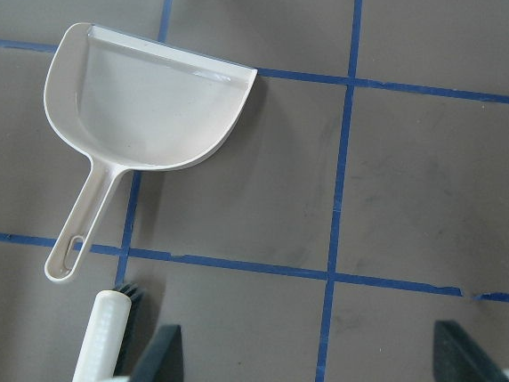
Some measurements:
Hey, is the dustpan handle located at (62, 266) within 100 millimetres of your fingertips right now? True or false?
false

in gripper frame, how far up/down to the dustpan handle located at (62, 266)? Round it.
In gripper coordinates, the vertical correction needed to align with the dustpan handle located at (62, 266) is 6 centimetres down.

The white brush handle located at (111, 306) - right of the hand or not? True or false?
false

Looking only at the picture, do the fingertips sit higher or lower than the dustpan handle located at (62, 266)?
The fingertips are lower in the picture.

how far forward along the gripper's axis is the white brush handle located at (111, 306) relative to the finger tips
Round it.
The white brush handle located at (111, 306): 26 centimetres.

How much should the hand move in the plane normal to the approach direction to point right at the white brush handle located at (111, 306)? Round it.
Move the gripper 18 centimetres left and 9 centimetres down.

